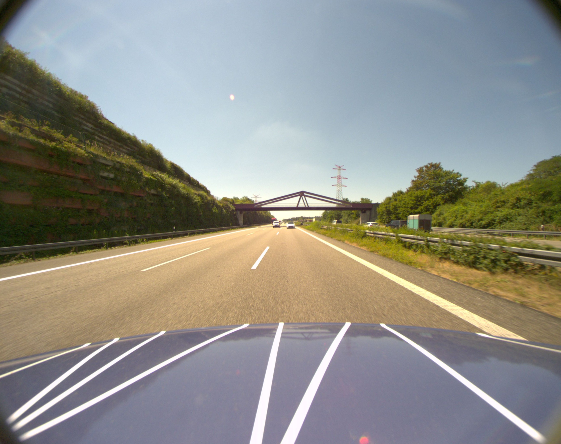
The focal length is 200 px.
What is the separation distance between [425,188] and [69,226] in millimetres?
58178

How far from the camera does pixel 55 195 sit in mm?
13161

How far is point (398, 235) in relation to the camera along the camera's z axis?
9.63 m

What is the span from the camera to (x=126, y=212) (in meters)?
19.2

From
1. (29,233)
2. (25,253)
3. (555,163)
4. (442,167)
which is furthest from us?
(442,167)

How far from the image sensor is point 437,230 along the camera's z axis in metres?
24.3

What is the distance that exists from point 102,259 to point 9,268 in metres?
2.99

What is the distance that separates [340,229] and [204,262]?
1343cm

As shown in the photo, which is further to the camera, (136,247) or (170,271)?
(136,247)

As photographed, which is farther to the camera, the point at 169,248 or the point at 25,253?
the point at 169,248

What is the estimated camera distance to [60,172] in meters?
14.1

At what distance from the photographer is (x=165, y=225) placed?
2430 centimetres

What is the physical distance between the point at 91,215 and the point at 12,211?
5.16 m

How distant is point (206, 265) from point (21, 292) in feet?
15.4

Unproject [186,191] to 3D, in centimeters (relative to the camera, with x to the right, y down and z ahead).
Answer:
(-1530, -523, 3182)

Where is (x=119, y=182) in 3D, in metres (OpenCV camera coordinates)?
(-16.14, -4.17, 19.66)

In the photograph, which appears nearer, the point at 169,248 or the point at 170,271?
the point at 170,271

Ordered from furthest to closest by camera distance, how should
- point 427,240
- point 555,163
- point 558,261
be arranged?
point 555,163, point 427,240, point 558,261

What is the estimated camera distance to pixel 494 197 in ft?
109

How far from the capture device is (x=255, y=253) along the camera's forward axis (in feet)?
34.5

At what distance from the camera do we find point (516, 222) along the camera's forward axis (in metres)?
23.4

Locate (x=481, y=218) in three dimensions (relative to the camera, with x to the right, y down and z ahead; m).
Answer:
(27.15, -0.74, 26.71)

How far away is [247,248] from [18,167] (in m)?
15.2
